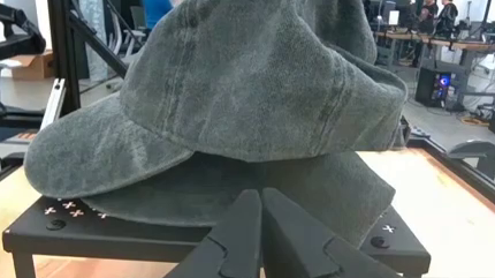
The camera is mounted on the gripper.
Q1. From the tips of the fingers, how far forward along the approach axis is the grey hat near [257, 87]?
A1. 2.5 in.

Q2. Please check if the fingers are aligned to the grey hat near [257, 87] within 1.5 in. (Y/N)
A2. Y.

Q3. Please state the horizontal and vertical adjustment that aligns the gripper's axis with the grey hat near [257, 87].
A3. Right: 0.1 in, up: 0.8 in.

